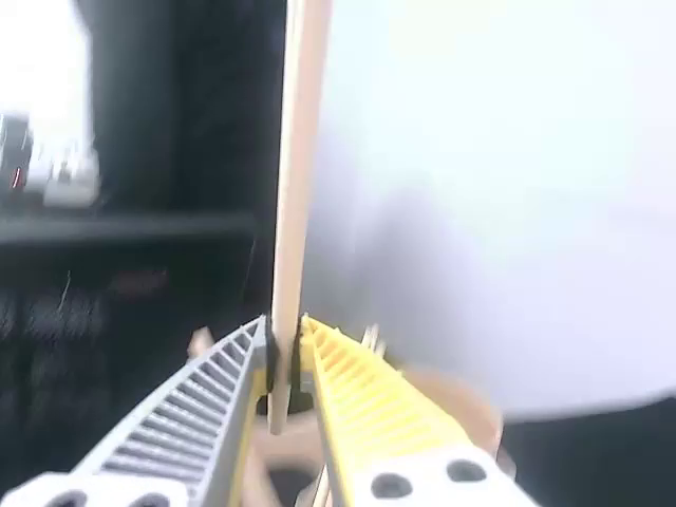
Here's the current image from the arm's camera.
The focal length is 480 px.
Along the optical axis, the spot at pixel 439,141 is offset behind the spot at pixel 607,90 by 21.7 centimetres.
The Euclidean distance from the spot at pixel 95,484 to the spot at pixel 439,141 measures 69.5 centimetres.
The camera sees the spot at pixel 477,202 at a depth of 65.8 centimetres.
